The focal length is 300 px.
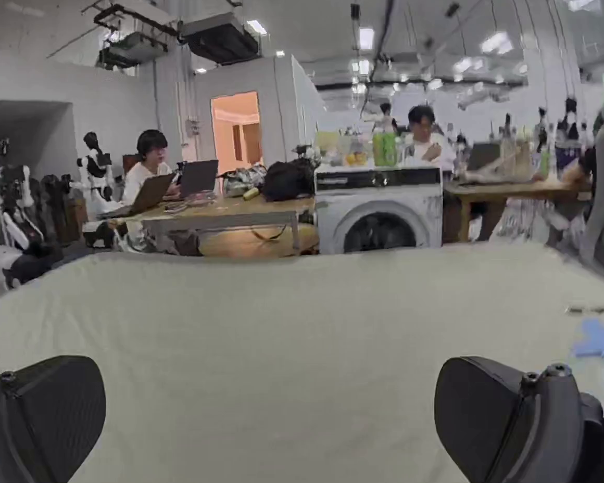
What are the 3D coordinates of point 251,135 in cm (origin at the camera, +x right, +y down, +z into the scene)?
(-112.8, -242.9, 641.9)

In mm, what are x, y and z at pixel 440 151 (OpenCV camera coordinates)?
(1000, -613, 1906)

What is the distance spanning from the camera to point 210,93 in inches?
228.62

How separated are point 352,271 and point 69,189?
14.917ft

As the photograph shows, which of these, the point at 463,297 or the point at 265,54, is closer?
the point at 463,297

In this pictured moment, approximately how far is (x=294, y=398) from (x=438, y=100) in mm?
8847

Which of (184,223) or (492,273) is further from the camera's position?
(184,223)

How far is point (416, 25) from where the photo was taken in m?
6.496

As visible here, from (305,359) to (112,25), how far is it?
606.9 cm

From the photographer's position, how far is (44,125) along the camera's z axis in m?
3.667

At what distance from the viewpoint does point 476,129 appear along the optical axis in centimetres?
672.8

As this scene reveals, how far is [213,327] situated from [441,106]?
871.2 centimetres

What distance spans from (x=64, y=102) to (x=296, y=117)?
4590mm

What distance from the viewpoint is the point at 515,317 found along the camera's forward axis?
1.775 ft

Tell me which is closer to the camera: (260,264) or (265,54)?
(260,264)

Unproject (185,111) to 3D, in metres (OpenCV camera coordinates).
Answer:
(-2.494, -2.800, 5.625)

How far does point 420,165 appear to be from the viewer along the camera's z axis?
1243mm

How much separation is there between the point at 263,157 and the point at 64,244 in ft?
14.089

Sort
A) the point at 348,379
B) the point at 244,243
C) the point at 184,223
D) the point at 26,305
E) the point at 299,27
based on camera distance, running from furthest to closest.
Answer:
the point at 299,27 > the point at 244,243 > the point at 184,223 > the point at 26,305 > the point at 348,379

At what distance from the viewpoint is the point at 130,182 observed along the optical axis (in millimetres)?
1699

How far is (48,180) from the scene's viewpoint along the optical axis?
11.443ft

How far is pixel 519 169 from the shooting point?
1.153 metres

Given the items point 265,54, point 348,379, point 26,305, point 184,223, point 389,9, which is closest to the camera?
point 348,379
